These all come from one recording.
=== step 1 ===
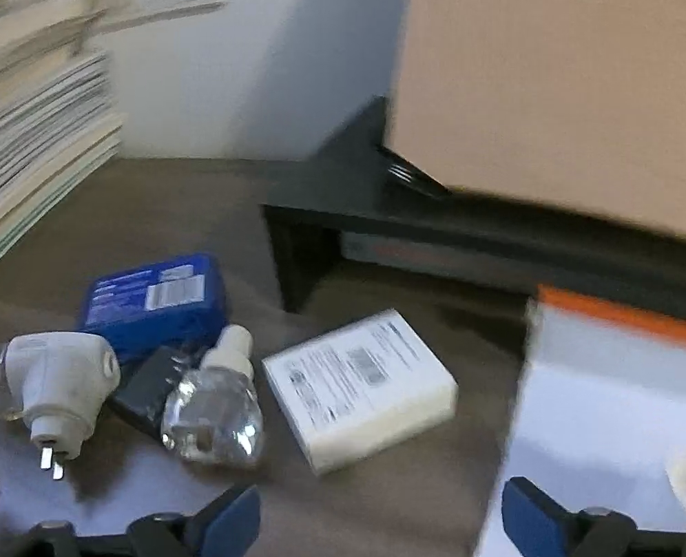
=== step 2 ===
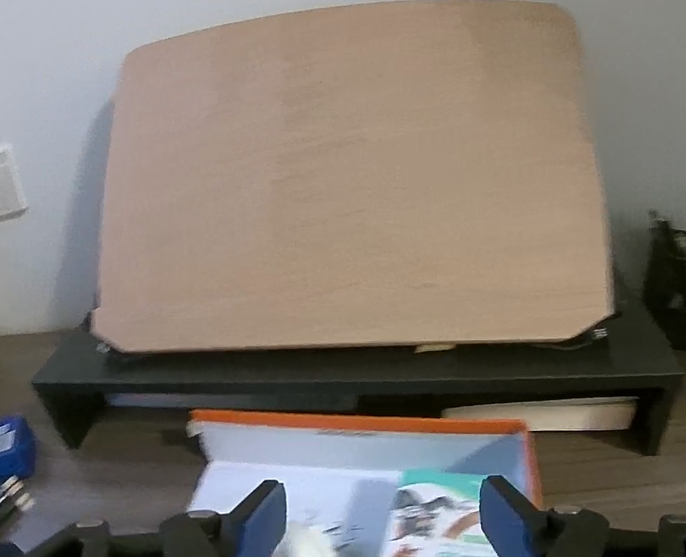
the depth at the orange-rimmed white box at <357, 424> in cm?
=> Seen from the camera, the orange-rimmed white box at <357, 424> lies at a depth of 32.2 cm.
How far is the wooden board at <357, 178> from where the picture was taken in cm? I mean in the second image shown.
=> The distance between the lens and the wooden board at <357, 178> is 36.2 cm.
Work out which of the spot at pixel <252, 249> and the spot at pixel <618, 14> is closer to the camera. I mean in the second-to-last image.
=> Comparing how far the spot at pixel <252, 249> and the spot at pixel <618, 14> are from the camera, the nearer is the spot at pixel <618, 14>.
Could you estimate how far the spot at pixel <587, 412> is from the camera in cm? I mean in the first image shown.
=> From where the picture was taken, the spot at pixel <587, 412> is about 23.6 cm away.
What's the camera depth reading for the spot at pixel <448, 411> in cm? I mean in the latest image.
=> The estimated depth of the spot at pixel <448, 411> from the camera is 34.2 cm.
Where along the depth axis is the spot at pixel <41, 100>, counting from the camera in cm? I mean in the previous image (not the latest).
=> Looking through the camera, the spot at pixel <41, 100> is about 43.7 cm away.
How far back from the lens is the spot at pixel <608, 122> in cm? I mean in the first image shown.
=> Relative to the camera, the spot at pixel <608, 122> sits at a depth of 23.6 cm.
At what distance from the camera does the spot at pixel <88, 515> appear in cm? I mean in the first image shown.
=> The range from the camera to the spot at pixel <88, 515> is 21.4 cm.
